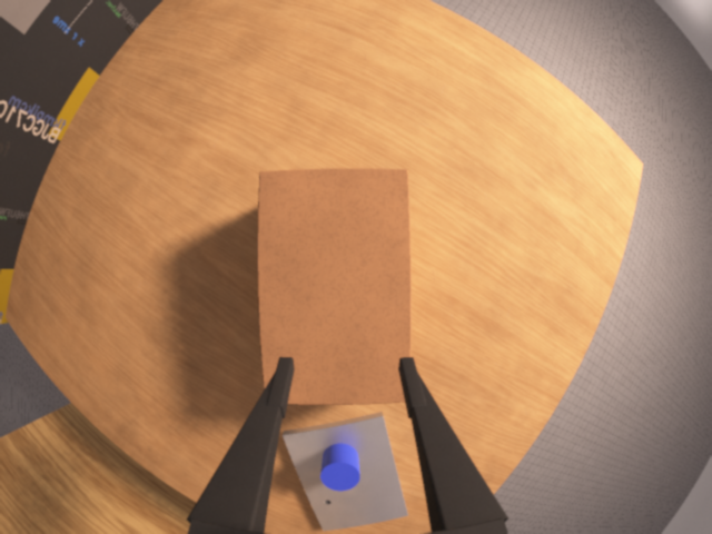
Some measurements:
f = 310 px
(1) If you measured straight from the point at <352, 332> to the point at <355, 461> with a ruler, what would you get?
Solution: 149 mm.
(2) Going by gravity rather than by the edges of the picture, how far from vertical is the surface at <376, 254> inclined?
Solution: 90 degrees.
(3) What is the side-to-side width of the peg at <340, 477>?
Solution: 37 mm.
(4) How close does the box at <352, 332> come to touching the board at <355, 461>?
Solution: 46 mm.
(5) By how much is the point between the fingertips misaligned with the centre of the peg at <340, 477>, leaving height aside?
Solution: 150 mm.
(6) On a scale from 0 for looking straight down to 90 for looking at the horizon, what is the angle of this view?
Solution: 2 degrees.
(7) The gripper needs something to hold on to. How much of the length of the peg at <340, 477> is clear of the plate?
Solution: 35 mm.
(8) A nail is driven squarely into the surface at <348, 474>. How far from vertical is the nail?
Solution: 0 degrees.
